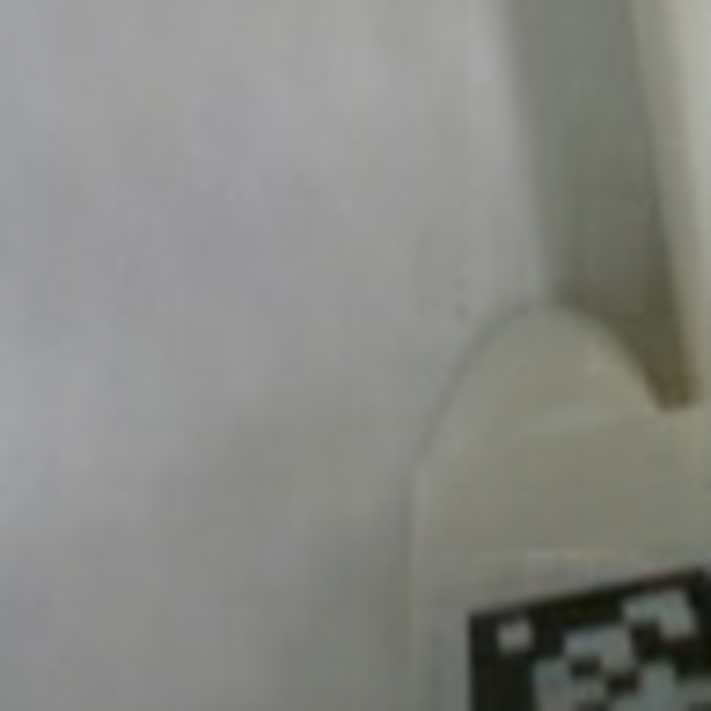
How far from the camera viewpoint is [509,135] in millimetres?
135

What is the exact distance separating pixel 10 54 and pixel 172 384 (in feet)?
0.089

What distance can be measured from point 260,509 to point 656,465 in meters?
0.053

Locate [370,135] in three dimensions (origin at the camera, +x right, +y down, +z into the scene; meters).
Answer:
(0.002, -0.014, 0.136)

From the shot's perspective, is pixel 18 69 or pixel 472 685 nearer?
pixel 472 685

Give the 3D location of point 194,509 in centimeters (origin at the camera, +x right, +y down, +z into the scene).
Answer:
(-1.9, 1.0, 14.3)

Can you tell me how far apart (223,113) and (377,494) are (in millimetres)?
31

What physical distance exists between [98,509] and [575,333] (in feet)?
0.189

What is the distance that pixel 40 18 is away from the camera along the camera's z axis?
137 mm

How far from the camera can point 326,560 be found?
14.3 cm

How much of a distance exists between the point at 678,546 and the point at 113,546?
0.074 meters

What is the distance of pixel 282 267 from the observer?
139 millimetres

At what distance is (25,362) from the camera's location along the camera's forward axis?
142 millimetres

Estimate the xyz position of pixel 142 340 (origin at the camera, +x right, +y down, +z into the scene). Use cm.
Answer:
(-2.4, -0.1, 14.1)

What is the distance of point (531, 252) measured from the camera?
137 millimetres

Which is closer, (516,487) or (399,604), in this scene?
(516,487)

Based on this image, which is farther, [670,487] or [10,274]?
[10,274]

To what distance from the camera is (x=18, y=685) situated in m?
0.147

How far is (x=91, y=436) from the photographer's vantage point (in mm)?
143

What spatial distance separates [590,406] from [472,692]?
1.57 inches

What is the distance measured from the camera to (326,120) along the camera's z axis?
0.448 ft
